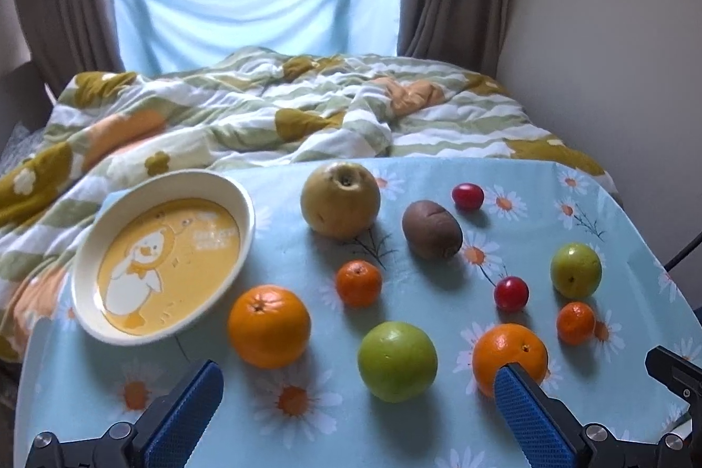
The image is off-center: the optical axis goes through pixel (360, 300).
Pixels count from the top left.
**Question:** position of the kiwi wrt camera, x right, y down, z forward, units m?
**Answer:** [0.061, -0.035, 0.269]

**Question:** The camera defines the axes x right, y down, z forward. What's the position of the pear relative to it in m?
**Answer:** [-0.017, -0.057, 0.261]

